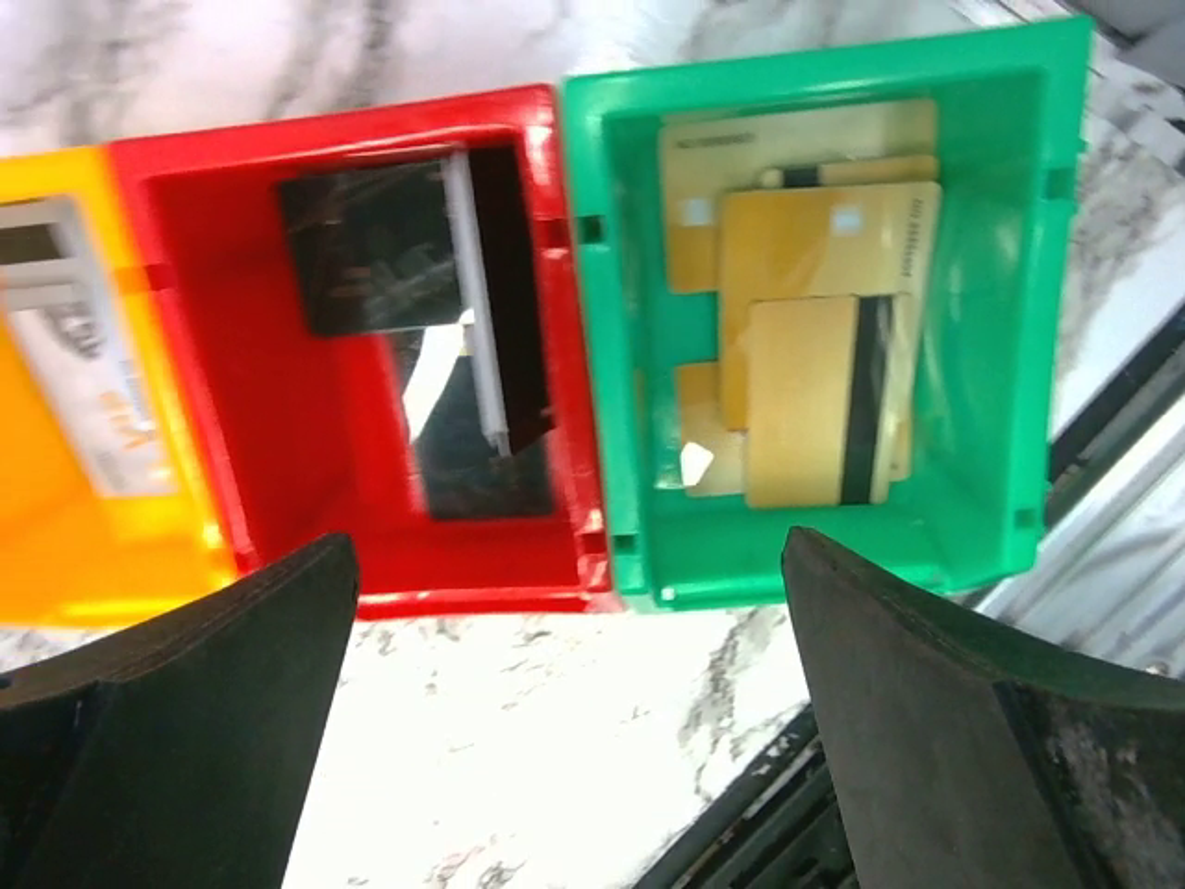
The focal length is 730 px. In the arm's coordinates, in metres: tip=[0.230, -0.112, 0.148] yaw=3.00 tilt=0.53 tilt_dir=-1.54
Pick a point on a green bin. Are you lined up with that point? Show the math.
Green bin: pixel (956, 526)
Spot straight below the gripper: (595, 447)
Offset right in the picture ≈ 0.116 m
Offset up in the picture ≈ -0.038 m
Picture right, in the arm's axes = (cos(yaw), sin(yaw)) = (cos(3.00), sin(3.00)) = (-0.990, 0.141)
Picture up, in the arm's axes = (-sin(yaw), cos(yaw)) = (-0.141, -0.990)
Move = offset right · picture right + offset up · picture up = 0.116 · (-0.990, 0.141) + (-0.038) · (-0.141, -0.990) = (-0.109, 0.054) m
Target = tip + move = (0.230, -0.112) + (-0.109, 0.054) = (0.121, -0.058) m
Distance to move = √((-0.109)² + 0.054²) = 0.122 m
Lined up (within 0.02 m)? 0.122 ≥ 0.02, so no
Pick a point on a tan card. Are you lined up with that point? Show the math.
Tan card: pixel (713, 452)
Spot straight below the gripper: (595, 447)
Offset right in the picture ≈ 0.037 m
Offset up in the picture ≈ -0.029 m
Picture right, in the arm's axes = (cos(yaw), sin(yaw)) = (cos(3.00), sin(3.00)) = (-0.990, 0.141)
Picture up, in the arm's axes = (-sin(yaw), cos(yaw)) = (-0.141, -0.990)
Move = offset right · picture right + offset up · picture up = 0.037 · (-0.990, 0.141) + (-0.029) · (-0.141, -0.990) = (-0.033, 0.034) m
Target = tip + move = (0.230, -0.112) + (-0.033, 0.034) = (0.197, -0.078) m
Distance to move = √((-0.033)² + 0.034²) = 0.047 m
Lined up (within 0.02 m)? 0.047 ≥ 0.02, so no
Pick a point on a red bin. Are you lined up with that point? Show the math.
Red bin: pixel (299, 417)
Spot straight below the gripper: (595, 447)
Offset right in the picture ≈ -0.110 m
Offset up in the picture ≈ -0.008 m (measured parallel to the ground, though from here the point appears above the landing spot)
Picture right, in the arm's axes = (cos(yaw), sin(yaw)) = (cos(3.00), sin(3.00)) = (-0.990, 0.141)
Picture up, in the arm's axes = (-sin(yaw), cos(yaw)) = (-0.141, -0.990)
Move = offset right · picture right + offset up · picture up = -0.110 · (-0.990, 0.141) + (-0.008) · (-0.141, -0.990) = (0.110, -0.008) m
Target = tip + move = (0.230, -0.112) + (0.110, -0.008) = (0.340, -0.120) m
Distance to move = √(0.110² + (-0.008)²) = 0.110 m
Lined up (within 0.02 m)? 0.110 ≥ 0.02, so no
